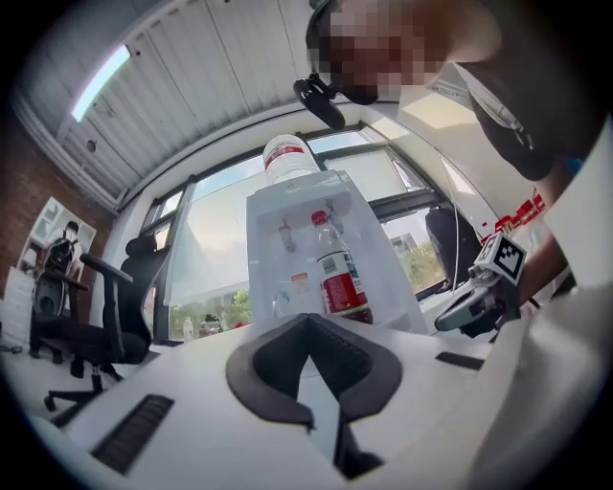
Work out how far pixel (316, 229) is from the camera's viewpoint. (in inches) approximately 10.8 inches
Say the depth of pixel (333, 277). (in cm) approximately 20.7 centimeters
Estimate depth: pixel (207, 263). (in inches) approximately 41.8 inches
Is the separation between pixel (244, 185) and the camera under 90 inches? yes
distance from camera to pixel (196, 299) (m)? approximately 0.939 meters
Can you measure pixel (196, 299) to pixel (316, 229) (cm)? approximately 118.1 centimeters
